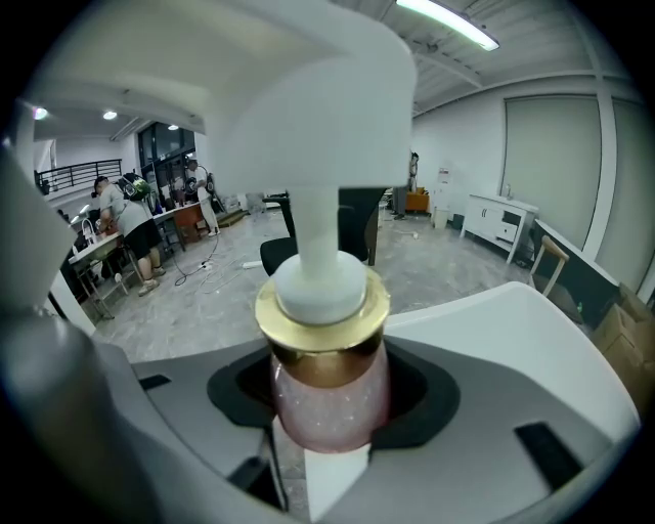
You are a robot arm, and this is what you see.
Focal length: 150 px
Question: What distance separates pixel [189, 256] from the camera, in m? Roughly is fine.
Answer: 2.0

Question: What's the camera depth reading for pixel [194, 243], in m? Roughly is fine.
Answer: 2.5

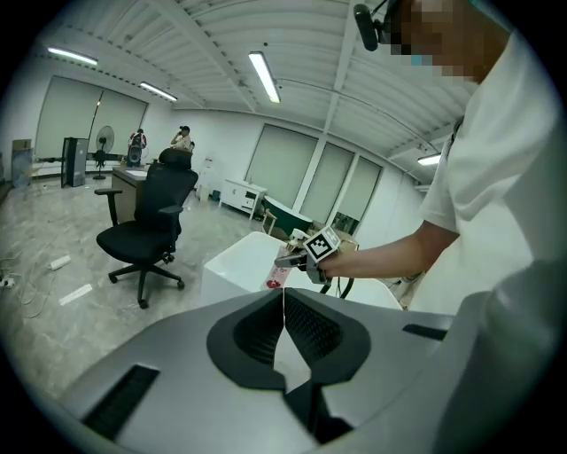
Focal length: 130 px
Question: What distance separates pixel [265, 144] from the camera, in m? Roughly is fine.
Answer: 3.2

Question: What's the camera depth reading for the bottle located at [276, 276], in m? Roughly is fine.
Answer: 0.4

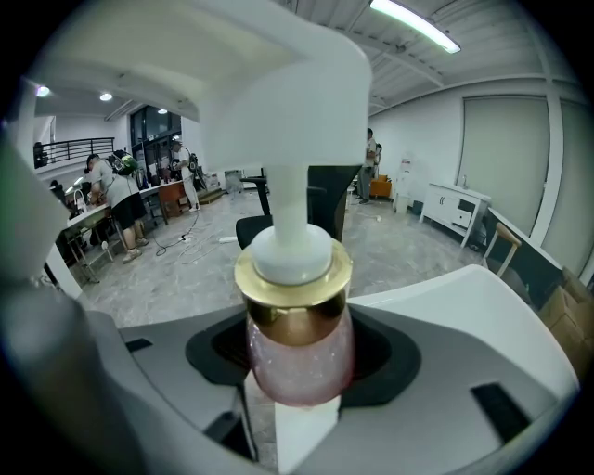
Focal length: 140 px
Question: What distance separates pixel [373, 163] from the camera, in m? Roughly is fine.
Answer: 2.7

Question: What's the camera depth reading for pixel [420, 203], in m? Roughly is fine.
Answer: 2.3

